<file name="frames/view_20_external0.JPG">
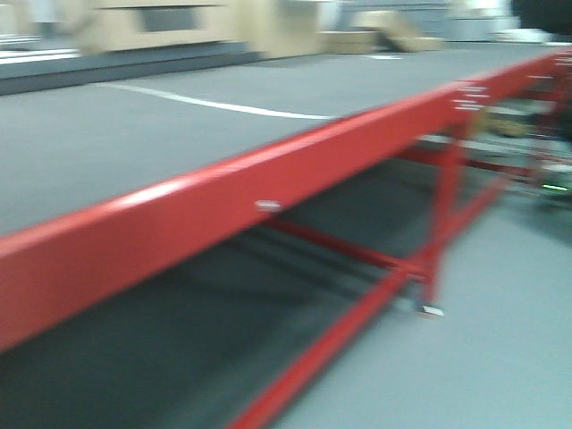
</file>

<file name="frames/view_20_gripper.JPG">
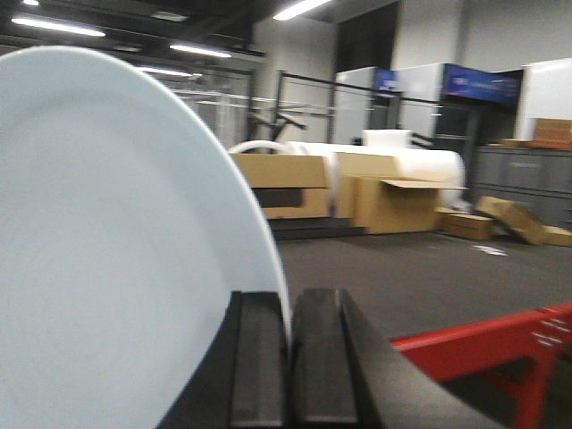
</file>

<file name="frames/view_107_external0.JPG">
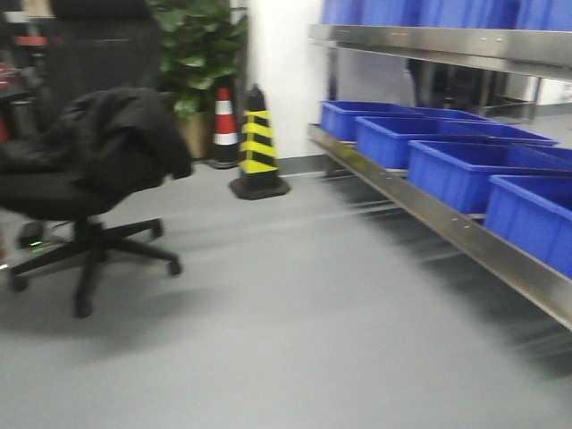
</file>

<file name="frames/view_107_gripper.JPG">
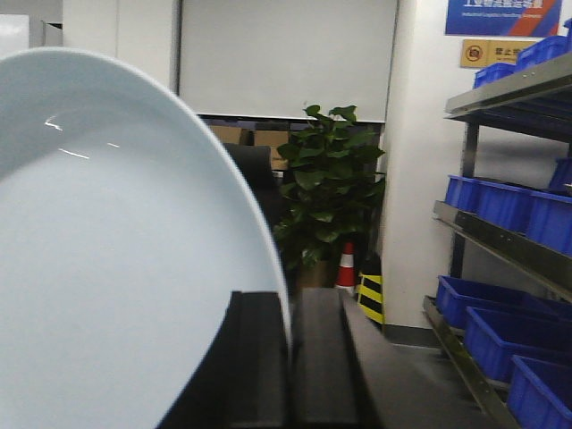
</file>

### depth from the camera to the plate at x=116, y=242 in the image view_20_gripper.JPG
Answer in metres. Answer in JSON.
{"value_m": 0.171}

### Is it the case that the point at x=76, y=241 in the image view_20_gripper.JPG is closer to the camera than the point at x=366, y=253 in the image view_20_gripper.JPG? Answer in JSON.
{"value": true}

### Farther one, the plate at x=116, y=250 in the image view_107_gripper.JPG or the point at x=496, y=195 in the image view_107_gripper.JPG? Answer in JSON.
{"value": "point at x=496, y=195 in the image view_107_gripper.JPG"}

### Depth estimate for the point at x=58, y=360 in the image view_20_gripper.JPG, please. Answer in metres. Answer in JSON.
{"value_m": 0.173}

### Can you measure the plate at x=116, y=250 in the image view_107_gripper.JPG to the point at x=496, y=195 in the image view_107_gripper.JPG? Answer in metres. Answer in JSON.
{"value_m": 1.628}

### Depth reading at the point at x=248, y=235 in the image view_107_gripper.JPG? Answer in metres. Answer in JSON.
{"value_m": 0.138}

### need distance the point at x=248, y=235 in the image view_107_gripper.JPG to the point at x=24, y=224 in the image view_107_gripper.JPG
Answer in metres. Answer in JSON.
{"value_m": 0.093}

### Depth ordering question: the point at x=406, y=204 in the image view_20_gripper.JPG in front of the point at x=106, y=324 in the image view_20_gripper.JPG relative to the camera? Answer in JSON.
{"value": false}

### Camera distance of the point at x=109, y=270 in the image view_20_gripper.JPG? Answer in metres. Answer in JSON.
{"value_m": 0.171}

